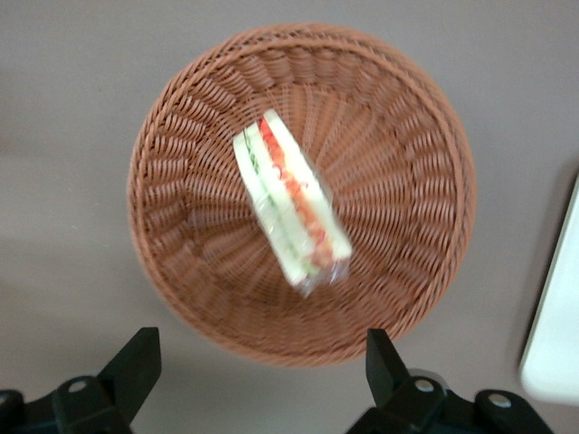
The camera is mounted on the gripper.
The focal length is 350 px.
If the length of the sandwich is found by multiplying the length of the round reddish-brown basket at pixel 180,272 by some factor, would a factor smaller than 1 be wrong?
no

If someone wrote a plus sign in front of their answer for the length of the round reddish-brown basket at pixel 180,272 minus the length of the sandwich, did they err?
no

Pulling the cream tray at pixel 556,343 toward the side edge of the photo it's closest to: left or right?
right

